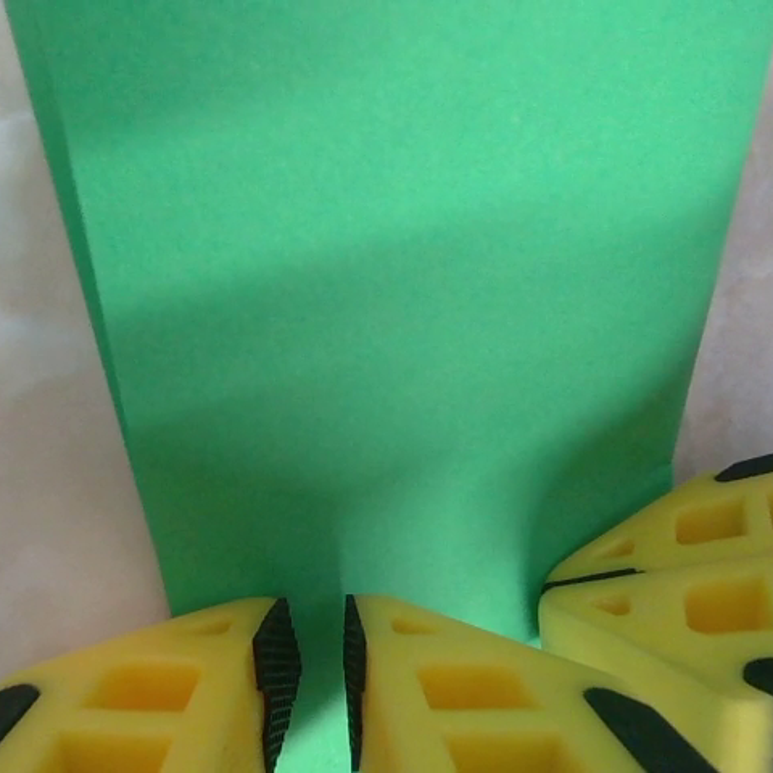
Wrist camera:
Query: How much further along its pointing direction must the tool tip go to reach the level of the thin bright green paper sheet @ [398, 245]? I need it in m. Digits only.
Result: 0.019
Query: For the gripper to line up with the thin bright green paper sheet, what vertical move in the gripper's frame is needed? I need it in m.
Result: up by 0.052
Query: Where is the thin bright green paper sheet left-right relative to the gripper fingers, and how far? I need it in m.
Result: right by 0.012
